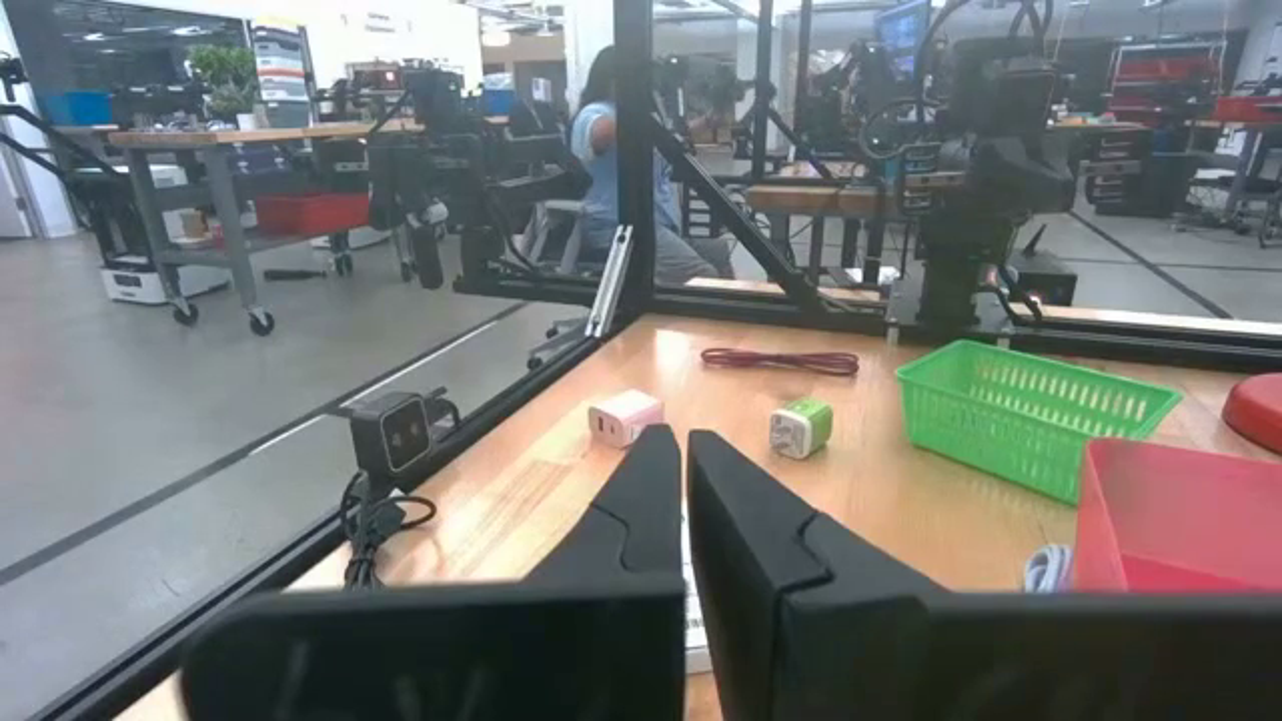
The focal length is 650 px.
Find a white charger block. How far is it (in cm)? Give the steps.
Position in the image: (629, 411)
Edge pixels: (591, 433), (661, 404)
Span in pixels = sqrt((661 - 591)**2 + (433 - 404)**2) = 76 px
True span ~ 5.9 cm
Depth = focal length * true span / span in pixels = 650 * 5.9 / 76 = 50.5 cm
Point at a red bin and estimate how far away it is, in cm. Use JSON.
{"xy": [1182, 507], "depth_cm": 34.5}
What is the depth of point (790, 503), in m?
0.078
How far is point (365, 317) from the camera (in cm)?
359.2
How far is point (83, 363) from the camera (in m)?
2.985
